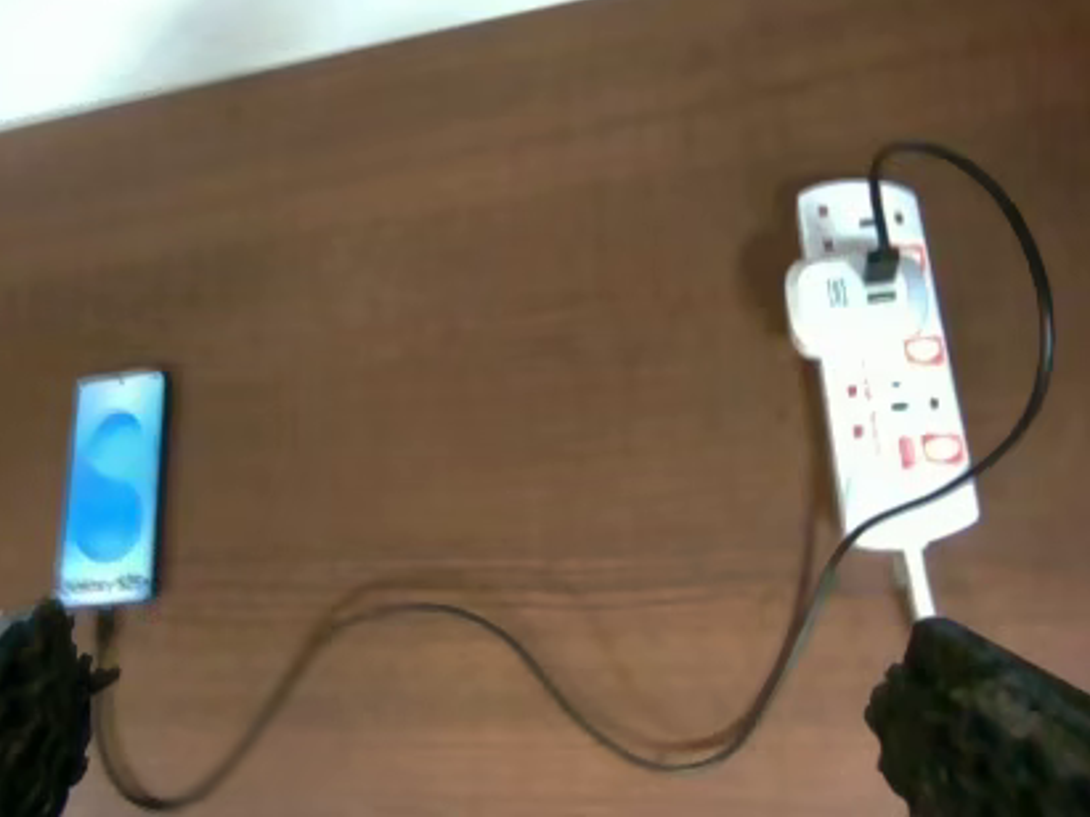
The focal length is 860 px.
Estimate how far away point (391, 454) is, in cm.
55.0
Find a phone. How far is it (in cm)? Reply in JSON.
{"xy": [110, 547], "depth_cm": 56.9}
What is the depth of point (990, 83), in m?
0.532
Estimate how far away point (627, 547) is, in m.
0.495
